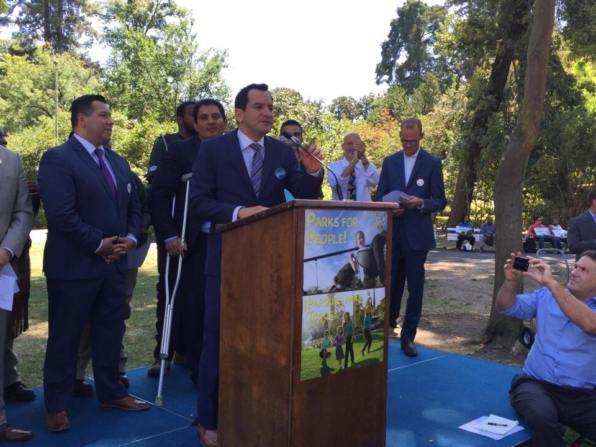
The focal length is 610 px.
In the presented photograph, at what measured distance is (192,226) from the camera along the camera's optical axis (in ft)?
15.0

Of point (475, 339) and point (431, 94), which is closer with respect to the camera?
point (475, 339)

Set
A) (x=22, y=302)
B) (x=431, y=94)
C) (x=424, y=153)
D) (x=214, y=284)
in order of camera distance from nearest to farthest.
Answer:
(x=214, y=284) < (x=22, y=302) < (x=424, y=153) < (x=431, y=94)

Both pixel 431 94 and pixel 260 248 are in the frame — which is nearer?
pixel 260 248

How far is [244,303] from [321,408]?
25.2 inches

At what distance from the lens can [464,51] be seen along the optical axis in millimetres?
22083

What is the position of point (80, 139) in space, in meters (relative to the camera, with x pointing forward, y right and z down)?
(4.05, -1.45, -0.56)

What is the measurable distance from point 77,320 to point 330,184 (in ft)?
7.39

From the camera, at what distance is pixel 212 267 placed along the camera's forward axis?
139 inches

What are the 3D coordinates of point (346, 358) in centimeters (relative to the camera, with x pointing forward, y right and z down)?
(303, 24, 68)

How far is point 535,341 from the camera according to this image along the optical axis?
165 inches

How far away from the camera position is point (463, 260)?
1772 centimetres

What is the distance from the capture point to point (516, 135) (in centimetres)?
710

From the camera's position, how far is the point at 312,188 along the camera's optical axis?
3.74 metres

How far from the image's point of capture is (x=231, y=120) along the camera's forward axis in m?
27.8

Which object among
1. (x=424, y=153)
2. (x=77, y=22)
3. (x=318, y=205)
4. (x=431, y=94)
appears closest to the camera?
(x=318, y=205)

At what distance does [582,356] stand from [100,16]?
47351 mm

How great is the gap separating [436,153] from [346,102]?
32239 millimetres

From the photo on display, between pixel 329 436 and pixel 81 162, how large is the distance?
2.33 metres

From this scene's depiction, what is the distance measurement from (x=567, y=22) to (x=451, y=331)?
1615 centimetres

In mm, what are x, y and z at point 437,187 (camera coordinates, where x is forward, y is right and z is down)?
(5903, 1359, -352)

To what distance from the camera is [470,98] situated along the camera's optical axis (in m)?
23.8

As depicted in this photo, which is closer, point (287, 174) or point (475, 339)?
point (287, 174)
